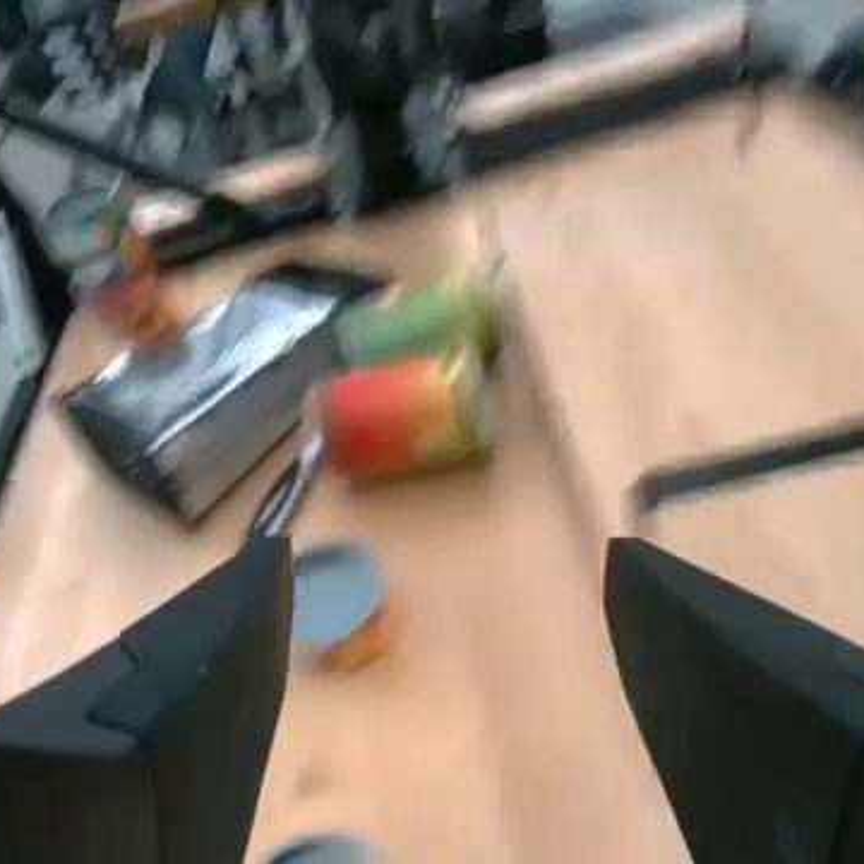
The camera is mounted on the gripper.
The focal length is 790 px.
Query: If a detector's box for the black rod at pixel [838, 440] landed squarely on the can at pixel [402, 416], is the box displaced to the left or right of where it belongs?
Options: left | right
Result: left
Query: If someone who confuses left with right were asked to point at the object on the right here, which would they point at, the black rod at pixel [838, 440] or the can at pixel [402, 416]?
Options: the black rod | the can
Result: the can
